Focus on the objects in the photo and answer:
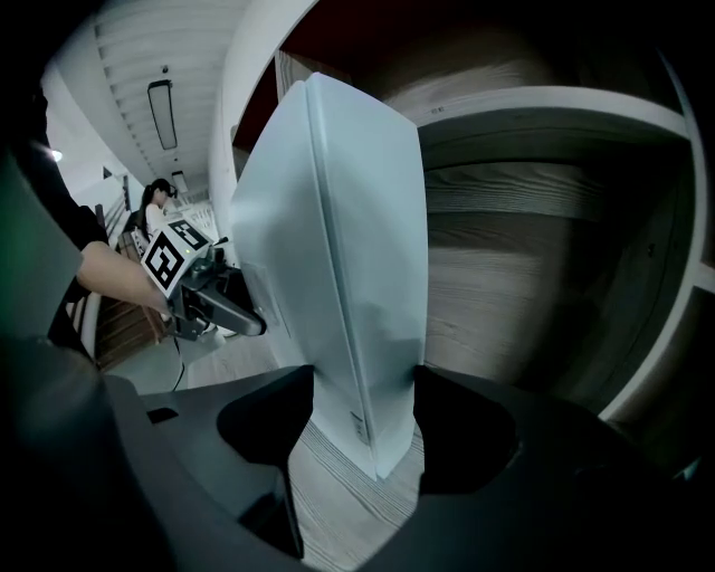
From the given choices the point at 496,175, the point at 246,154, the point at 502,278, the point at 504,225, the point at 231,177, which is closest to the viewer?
the point at 496,175

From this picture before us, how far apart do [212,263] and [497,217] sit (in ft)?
1.17

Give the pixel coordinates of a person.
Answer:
(155,206)

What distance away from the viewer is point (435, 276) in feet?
0.80

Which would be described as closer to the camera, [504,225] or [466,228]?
[504,225]

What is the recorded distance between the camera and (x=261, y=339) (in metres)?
0.47

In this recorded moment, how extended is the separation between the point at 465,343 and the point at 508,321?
8.0 centimetres

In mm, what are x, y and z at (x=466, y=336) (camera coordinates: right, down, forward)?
(173, 82, 237)

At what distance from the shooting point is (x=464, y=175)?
14.9 centimetres

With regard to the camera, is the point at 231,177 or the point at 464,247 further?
the point at 231,177

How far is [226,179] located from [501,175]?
5.765ft

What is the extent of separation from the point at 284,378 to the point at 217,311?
0.15m

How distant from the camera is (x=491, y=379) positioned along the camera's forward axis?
22.2cm

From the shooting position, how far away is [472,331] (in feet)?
0.75

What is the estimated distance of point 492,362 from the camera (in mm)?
216

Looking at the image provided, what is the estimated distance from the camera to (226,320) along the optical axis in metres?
0.16

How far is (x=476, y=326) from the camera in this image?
22.0 centimetres

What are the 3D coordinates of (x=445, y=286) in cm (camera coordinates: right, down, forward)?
(13.1, 0.2, 23.7)
